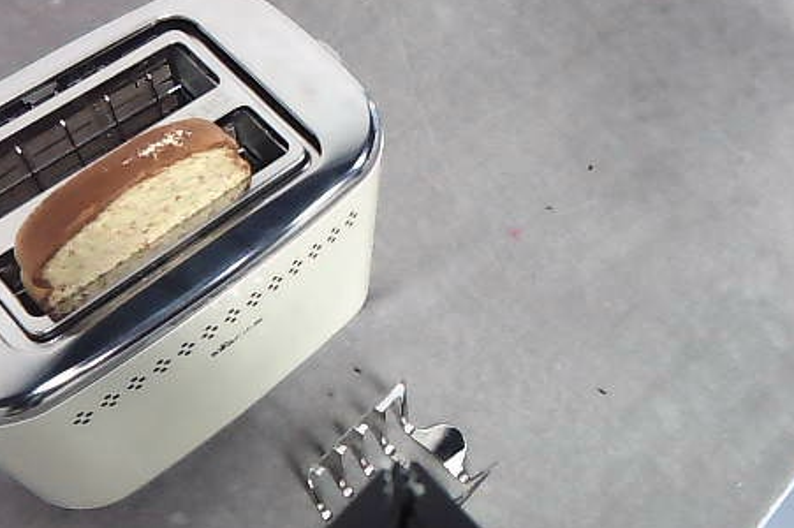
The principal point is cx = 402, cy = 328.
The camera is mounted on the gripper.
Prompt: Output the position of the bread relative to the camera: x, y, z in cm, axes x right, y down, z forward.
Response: (-9.0, -6.3, 32.5)

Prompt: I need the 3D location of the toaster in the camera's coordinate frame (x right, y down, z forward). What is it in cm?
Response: (-13.8, 3.2, 34.9)

